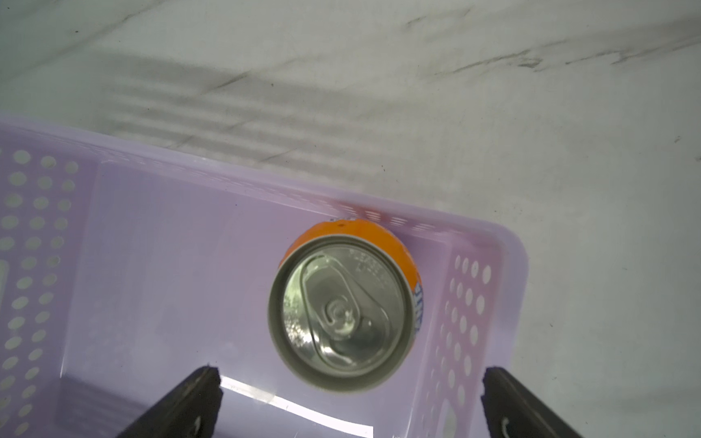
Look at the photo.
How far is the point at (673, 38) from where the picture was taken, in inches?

That's 7.6 inches.

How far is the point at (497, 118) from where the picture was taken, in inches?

That's 8.0 inches.

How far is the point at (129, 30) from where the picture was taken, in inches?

That's 9.9 inches.

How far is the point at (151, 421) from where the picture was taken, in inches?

That's 2.7 inches.

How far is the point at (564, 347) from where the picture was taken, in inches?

That's 7.5 inches.

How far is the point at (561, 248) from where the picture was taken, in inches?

That's 7.6 inches.

